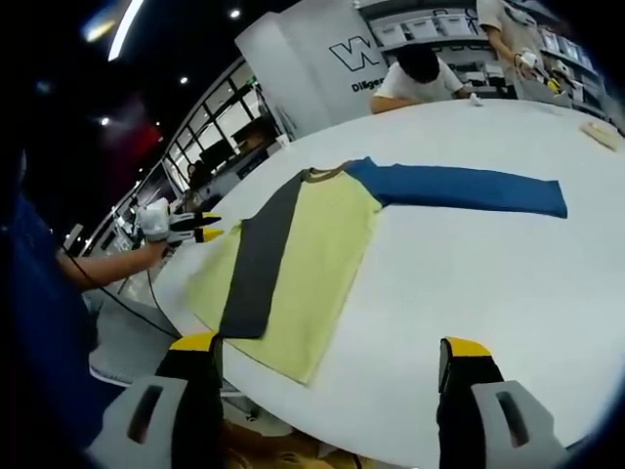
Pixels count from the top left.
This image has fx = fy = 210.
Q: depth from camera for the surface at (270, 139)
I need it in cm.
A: roughly 251.3 cm
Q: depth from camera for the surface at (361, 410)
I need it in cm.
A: roughly 12.1 cm
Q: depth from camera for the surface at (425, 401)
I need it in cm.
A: roughly 10.6 cm
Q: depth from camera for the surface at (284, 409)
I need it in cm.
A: roughly 14.2 cm
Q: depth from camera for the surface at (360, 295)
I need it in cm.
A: roughly 20.7 cm
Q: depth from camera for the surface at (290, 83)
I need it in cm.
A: roughly 207.7 cm
